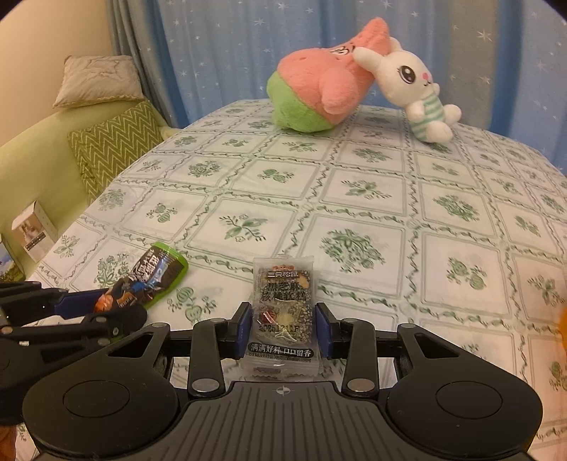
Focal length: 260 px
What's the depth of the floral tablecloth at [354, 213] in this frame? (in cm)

23.4 centimeters

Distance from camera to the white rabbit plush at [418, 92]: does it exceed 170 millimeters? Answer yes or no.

Yes

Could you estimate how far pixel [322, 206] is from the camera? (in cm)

24.5 centimeters

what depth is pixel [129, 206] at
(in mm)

280 millimeters

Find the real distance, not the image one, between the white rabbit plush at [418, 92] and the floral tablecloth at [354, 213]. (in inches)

9.3 inches

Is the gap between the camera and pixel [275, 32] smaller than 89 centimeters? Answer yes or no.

Yes

